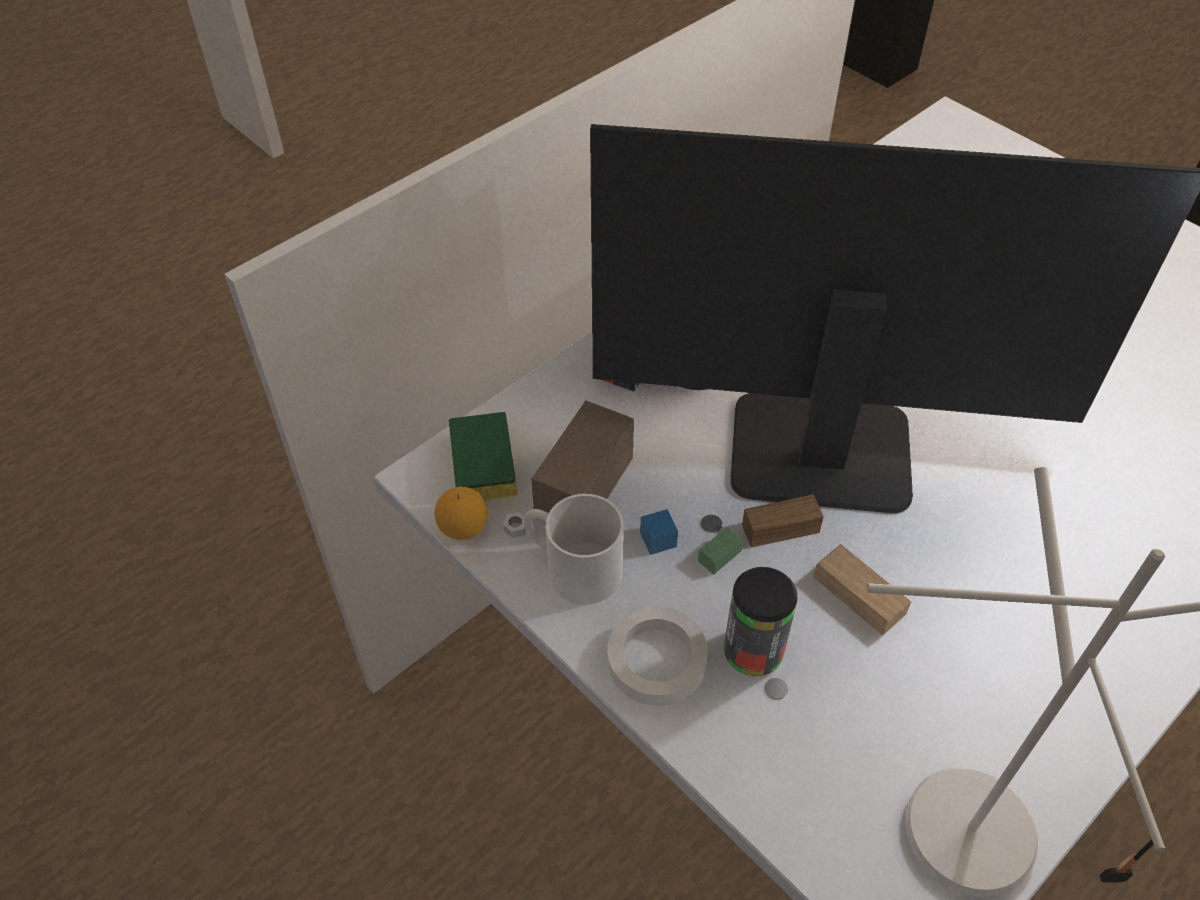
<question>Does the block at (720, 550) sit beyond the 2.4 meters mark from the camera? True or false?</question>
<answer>false</answer>
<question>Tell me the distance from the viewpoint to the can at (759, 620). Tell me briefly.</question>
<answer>1.14 meters, roughly.</answer>
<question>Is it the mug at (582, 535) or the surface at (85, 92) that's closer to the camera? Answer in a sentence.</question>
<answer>That's the mug at (582, 535).</answer>
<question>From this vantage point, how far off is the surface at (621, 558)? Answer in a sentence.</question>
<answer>It's 1.27 meters away.</answer>
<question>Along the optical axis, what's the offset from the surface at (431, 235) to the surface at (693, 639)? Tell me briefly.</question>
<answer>Just about -0.32 meters.</answer>
